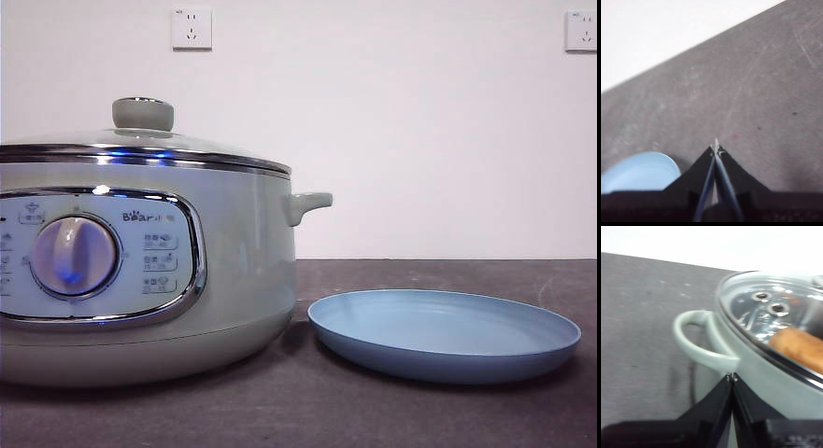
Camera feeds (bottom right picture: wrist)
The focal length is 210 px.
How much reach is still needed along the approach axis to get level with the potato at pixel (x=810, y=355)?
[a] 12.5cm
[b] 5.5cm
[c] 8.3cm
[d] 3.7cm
[c]

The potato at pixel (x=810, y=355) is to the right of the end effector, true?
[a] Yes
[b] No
[a]

